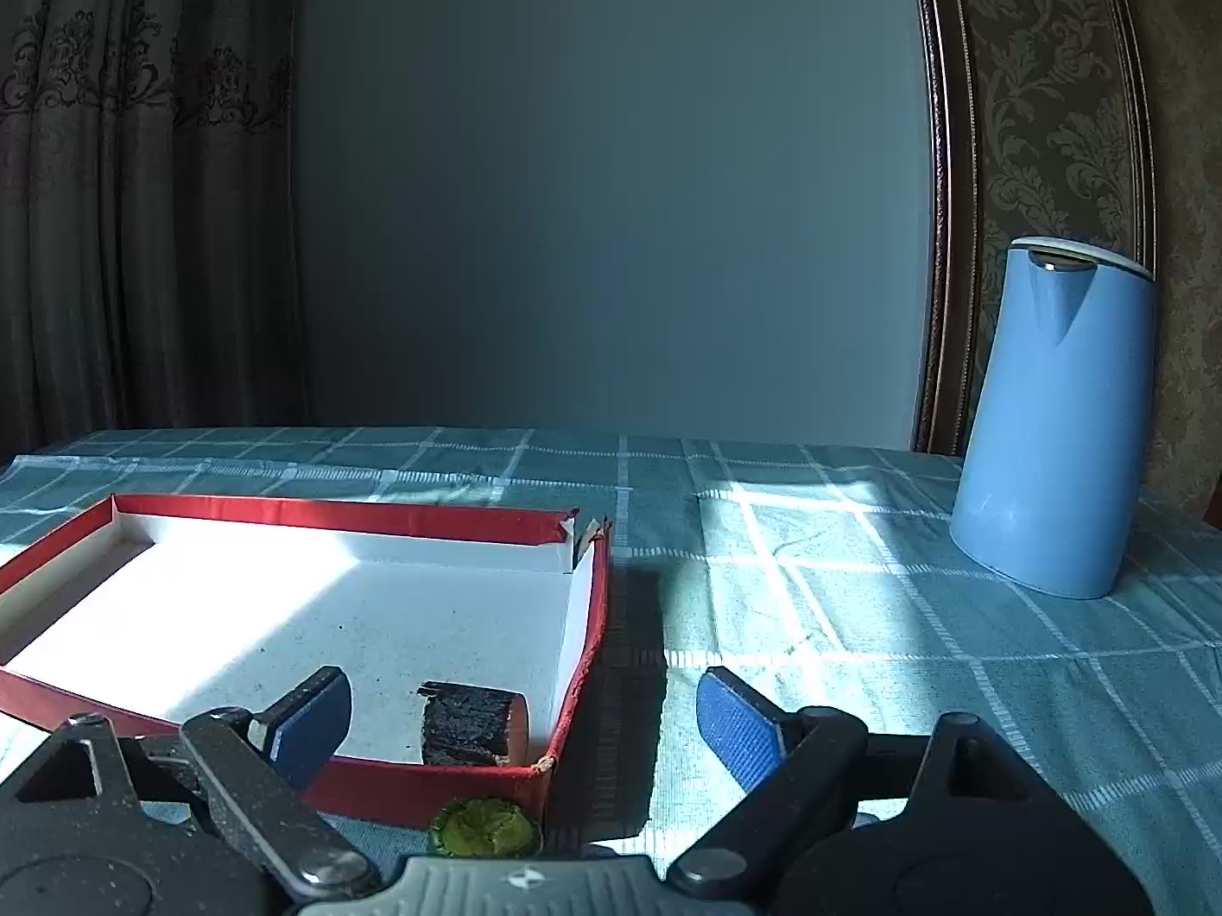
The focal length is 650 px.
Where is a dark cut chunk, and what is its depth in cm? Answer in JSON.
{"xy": [474, 723], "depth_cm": 20.0}
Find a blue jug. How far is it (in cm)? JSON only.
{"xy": [1049, 430], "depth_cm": 30.8}
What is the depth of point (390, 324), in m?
1.253
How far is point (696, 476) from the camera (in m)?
0.515
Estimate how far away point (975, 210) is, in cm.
67.7
